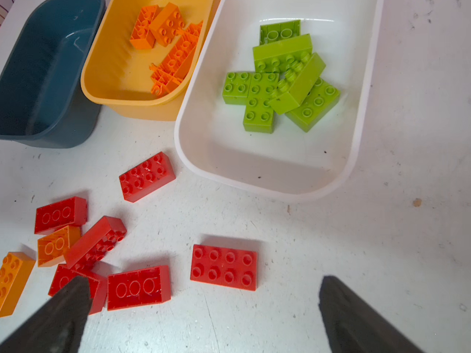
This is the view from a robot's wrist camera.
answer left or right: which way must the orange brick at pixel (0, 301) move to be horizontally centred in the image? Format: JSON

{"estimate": "right"}

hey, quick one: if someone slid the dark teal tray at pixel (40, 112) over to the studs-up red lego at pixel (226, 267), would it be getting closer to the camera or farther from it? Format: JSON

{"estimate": "closer"}

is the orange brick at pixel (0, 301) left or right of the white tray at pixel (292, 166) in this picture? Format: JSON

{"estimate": "left"}

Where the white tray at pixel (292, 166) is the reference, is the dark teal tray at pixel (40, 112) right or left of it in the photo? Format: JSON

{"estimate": "left"}

